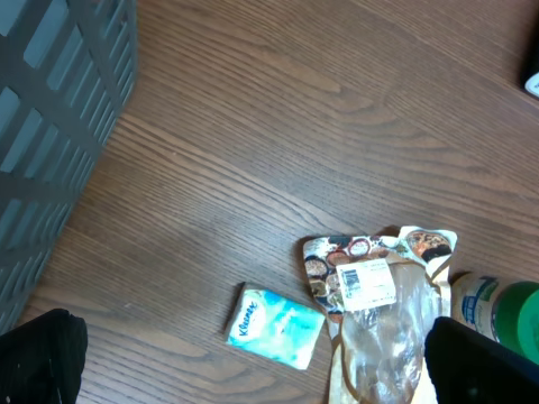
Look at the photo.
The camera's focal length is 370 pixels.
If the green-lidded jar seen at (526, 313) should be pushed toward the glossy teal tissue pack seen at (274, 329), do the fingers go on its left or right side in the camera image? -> Right.
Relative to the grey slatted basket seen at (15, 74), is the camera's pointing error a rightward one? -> Yes.
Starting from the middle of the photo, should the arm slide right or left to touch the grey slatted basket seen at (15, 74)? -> Left.
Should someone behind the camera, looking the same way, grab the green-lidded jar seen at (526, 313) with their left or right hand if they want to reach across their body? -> Left.
